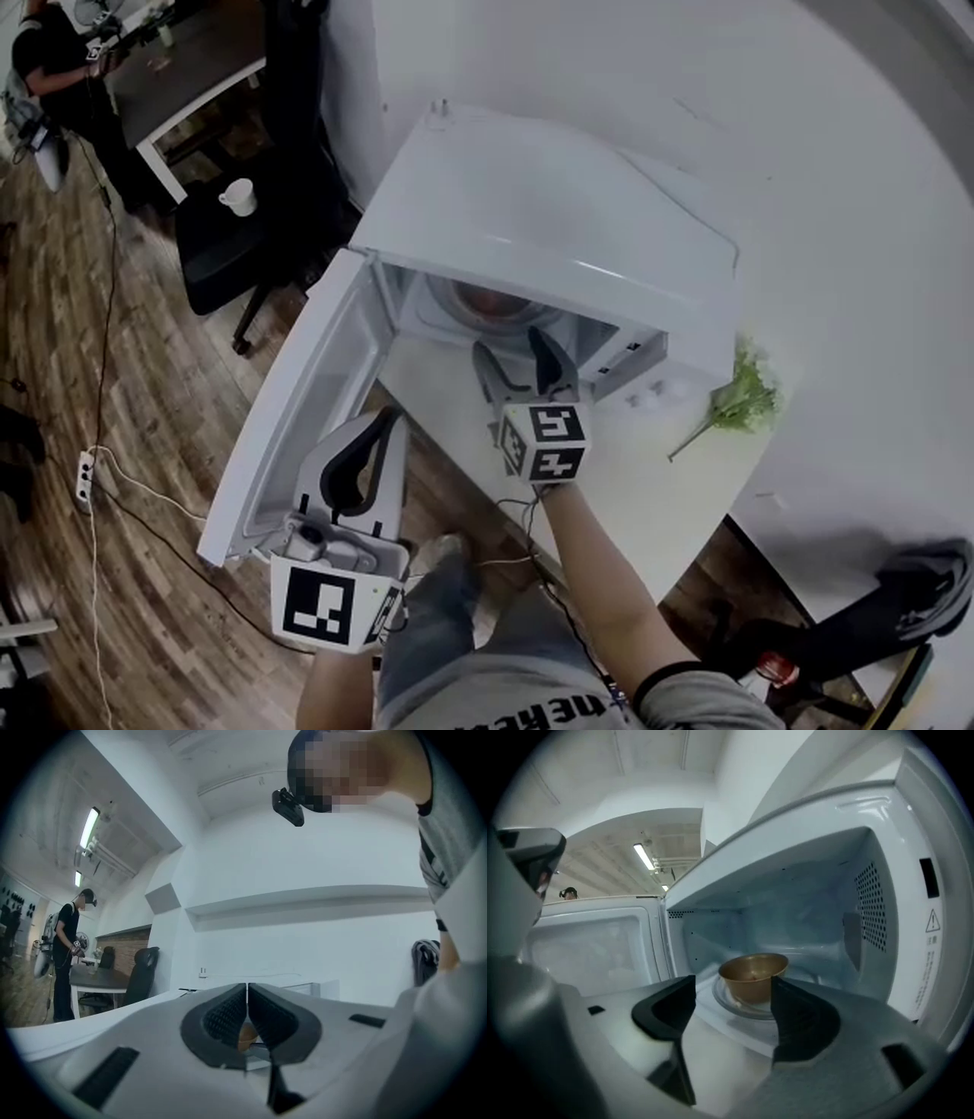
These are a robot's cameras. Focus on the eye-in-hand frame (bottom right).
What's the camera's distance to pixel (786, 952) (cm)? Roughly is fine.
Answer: 34 cm
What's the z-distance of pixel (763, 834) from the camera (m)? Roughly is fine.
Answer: 0.08 m
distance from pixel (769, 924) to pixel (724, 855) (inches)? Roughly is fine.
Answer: 12 in
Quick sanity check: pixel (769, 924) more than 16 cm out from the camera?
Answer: Yes
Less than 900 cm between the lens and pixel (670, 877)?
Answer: Yes
